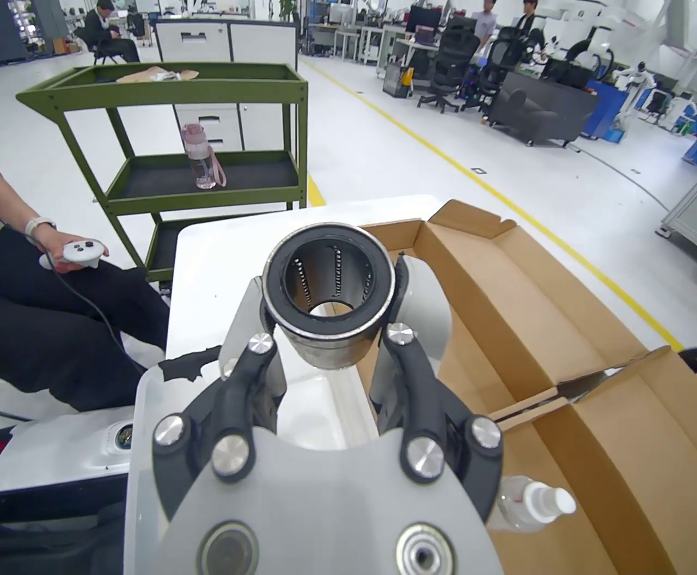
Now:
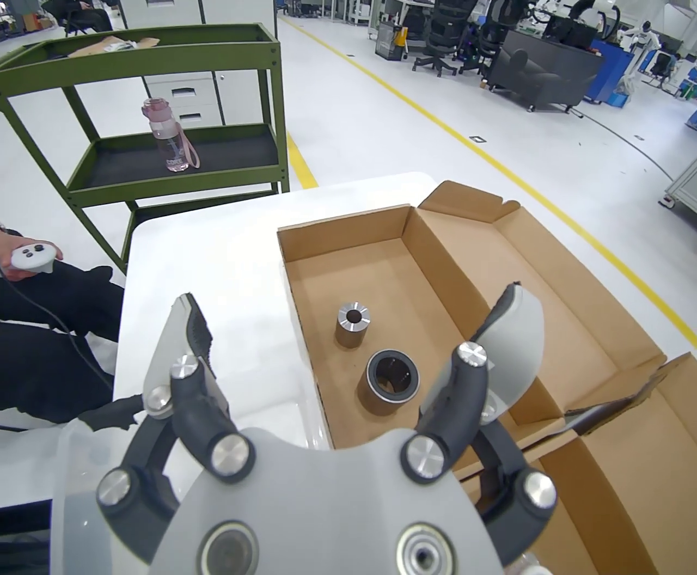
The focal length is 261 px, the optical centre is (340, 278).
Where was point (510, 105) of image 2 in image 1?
[510, 140]
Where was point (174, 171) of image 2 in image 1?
[202, 188]
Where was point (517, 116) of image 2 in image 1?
[516, 150]
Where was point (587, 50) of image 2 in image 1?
[583, 89]
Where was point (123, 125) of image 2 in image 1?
[153, 146]
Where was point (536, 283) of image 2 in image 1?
[533, 291]
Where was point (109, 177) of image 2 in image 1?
[143, 191]
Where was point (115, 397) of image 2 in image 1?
hidden
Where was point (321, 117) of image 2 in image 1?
[332, 146]
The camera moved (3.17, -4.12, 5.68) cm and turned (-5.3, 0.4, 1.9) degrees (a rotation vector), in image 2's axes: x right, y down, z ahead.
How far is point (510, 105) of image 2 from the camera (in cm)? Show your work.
Same point in image 1: (510, 140)
Lens distortion: too large to triangulate
Depth ≈ 267.5 cm
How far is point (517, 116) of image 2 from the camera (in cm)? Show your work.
Same point in image 1: (516, 150)
Lens distortion: too large to triangulate
Depth ≈ 247.8 cm
